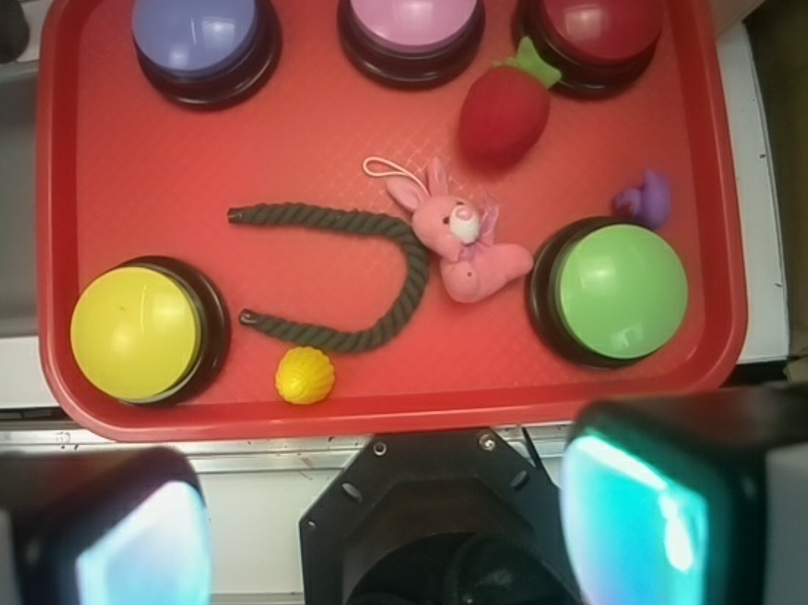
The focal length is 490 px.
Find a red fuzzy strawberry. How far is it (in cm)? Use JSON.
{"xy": [506, 113], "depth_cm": 24.4}
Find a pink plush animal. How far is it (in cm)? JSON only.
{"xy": [462, 238], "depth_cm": 25.1}
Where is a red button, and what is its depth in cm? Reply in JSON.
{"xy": [601, 3], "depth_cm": 25.3}
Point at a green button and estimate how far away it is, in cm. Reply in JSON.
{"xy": [620, 290], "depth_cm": 24.9}
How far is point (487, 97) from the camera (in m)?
0.25
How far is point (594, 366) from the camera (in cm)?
27.5
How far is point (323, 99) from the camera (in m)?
0.28
